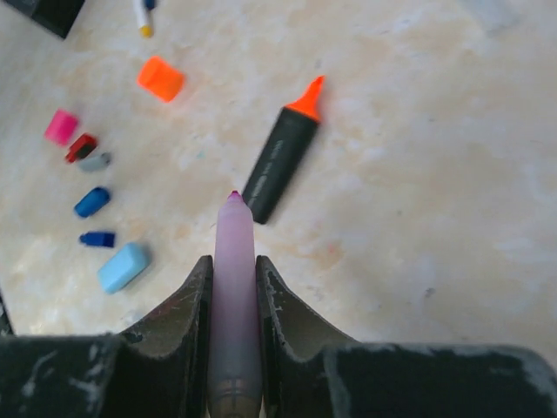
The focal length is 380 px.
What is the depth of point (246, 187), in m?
0.24
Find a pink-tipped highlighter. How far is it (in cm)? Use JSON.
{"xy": [233, 366], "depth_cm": 9.1}
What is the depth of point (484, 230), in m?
0.18
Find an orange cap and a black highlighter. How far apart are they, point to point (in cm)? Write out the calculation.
Orange cap: pixel (159, 78), depth ≈ 29.2 cm
Black highlighter: pixel (298, 121), depth ≈ 23.1 cm
Difference in the image plane ≈ 11.0 cm
Depth difference = 29.2 - 23.1 = 6.1 cm
Total distance = √(difference in the image plane² + depth difference²) = √(11.0² + 6.1²) = 12.6 cm
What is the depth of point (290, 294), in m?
0.10
